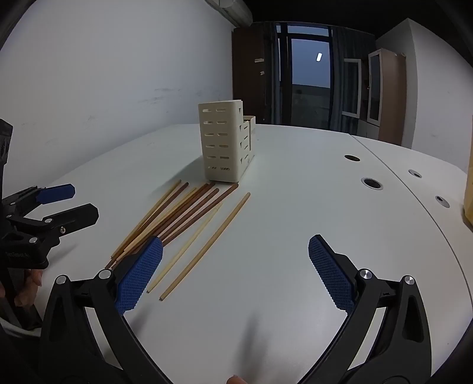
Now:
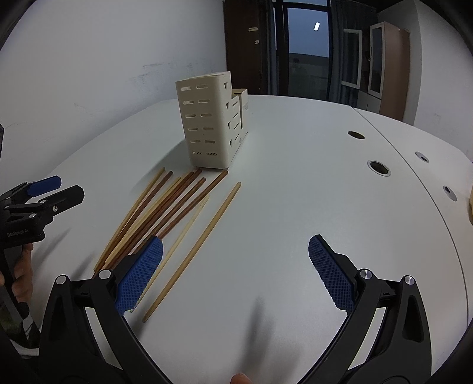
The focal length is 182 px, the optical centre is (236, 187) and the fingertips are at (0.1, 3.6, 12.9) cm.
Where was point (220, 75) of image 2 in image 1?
[235, 101]
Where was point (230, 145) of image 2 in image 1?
[241, 162]
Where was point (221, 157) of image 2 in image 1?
[234, 171]
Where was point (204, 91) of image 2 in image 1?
[222, 113]
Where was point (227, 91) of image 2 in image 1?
[241, 115]
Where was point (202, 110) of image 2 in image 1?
[220, 129]
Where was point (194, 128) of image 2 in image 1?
[211, 145]
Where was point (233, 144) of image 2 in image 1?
[243, 162]
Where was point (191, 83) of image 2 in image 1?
[211, 106]
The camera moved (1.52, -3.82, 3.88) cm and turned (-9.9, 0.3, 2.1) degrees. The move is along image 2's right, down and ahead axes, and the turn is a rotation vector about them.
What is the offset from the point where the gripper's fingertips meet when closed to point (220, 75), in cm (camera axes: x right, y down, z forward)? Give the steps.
In image 1: (235, 101)
Lens distortion: too large to triangulate
Depth by eye ~ 22.5 cm
Right of the camera ~ -2.2 cm
Down from the camera ~ -16.1 cm
Offset = (right, down, depth) - fingertips = (-2.2, -16.1, 22.5) - (0.1, 3.6, 12.9) = (-2.3, -19.7, 9.6) cm
Would closing now pinch that exact spot? no
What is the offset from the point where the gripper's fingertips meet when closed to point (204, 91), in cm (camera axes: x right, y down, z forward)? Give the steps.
In image 1: (222, 113)
Lens distortion: too large to triangulate
Depth by eye ~ 23.4 cm
Right of the camera ~ -4.5 cm
Down from the camera ~ -13.9 cm
Offset = (right, down, depth) - fingertips = (-4.5, -13.9, 23.4) - (0.1, 3.6, 12.9) = (-4.6, -17.5, 10.5) cm
Would closing now pinch that exact spot? no
